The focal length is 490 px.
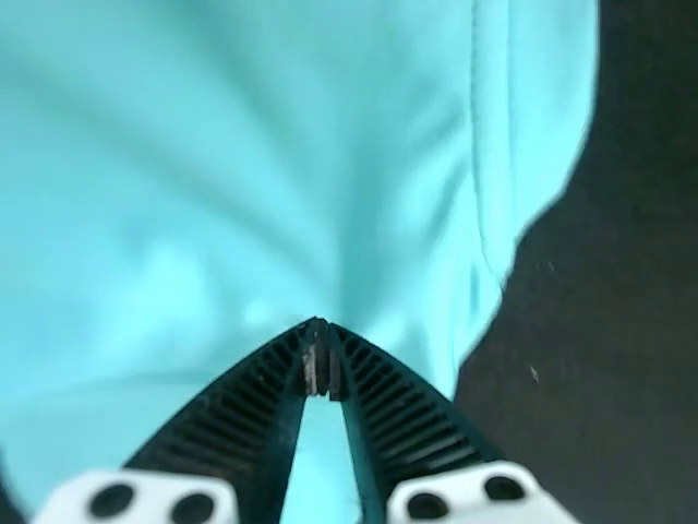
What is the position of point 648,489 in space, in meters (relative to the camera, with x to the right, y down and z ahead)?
(0.121, 0.093, 0.196)

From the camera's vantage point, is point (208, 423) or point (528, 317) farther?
point (528, 317)

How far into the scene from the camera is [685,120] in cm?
14.4

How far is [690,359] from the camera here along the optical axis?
174mm

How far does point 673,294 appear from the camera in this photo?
0.164 metres

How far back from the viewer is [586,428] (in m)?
0.184

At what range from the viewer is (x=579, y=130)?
144 mm

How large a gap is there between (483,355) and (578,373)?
3.5cm

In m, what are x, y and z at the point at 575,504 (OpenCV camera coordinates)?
(0.093, 0.100, 0.198)

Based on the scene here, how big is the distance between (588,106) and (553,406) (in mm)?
105

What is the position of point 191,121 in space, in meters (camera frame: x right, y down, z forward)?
(-0.041, -0.036, 0.136)

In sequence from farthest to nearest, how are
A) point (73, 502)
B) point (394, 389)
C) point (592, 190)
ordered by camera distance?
1. point (592, 190)
2. point (394, 389)
3. point (73, 502)

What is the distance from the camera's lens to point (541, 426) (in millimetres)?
184

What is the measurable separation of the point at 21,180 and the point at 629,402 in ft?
0.693

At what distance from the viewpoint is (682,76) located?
0.457 ft

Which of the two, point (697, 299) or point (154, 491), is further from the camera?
point (697, 299)

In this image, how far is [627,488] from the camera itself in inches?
7.69

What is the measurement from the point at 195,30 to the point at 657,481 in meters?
0.229

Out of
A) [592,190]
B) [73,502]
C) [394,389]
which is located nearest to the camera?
[73,502]

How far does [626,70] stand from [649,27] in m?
0.012

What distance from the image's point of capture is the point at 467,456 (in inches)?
3.28

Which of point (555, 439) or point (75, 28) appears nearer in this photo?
point (75, 28)

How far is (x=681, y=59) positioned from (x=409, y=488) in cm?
13.8
